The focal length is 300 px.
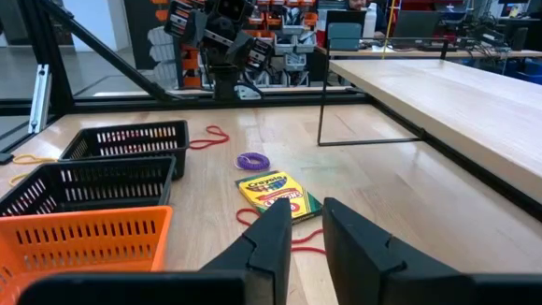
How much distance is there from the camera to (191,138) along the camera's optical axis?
1.864 ft

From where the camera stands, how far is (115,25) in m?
4.414

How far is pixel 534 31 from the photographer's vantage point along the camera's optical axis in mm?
2646

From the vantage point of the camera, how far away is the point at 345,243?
0.257 ft

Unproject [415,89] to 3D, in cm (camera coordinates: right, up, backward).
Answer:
(15.1, 6.6, -31.4)

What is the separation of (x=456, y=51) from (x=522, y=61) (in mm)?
748

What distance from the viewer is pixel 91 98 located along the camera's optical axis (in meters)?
0.720

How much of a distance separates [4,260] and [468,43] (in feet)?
10.035

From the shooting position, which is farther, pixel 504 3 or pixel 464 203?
pixel 504 3

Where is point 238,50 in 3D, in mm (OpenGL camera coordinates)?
(-53, 167, -503)

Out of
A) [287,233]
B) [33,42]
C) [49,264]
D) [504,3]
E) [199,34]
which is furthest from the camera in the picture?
[504,3]

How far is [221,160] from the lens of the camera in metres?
0.489

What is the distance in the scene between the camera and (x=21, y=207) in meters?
0.309

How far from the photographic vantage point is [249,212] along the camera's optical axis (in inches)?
14.30

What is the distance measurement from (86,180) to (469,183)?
1.685 feet

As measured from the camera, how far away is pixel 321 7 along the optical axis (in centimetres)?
241.2

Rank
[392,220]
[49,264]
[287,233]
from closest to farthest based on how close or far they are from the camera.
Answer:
[287,233] → [49,264] → [392,220]

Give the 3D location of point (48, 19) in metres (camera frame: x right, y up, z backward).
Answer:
(-0.446, 0.266, -0.611)

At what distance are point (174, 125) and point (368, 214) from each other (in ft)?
1.071

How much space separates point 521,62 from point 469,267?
319.1cm

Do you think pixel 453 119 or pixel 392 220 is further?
pixel 392 220

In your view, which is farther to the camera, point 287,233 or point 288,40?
point 288,40
